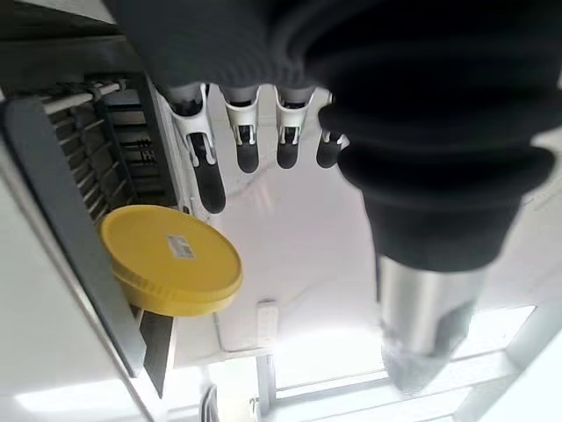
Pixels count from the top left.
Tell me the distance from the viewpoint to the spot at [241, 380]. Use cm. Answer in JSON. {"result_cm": 111.9}
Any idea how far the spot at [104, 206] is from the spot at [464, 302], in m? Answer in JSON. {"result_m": 0.423}
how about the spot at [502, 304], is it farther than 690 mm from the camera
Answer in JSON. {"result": true}
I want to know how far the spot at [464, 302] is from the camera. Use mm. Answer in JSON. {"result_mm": 66}
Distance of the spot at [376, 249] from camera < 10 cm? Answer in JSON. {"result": true}
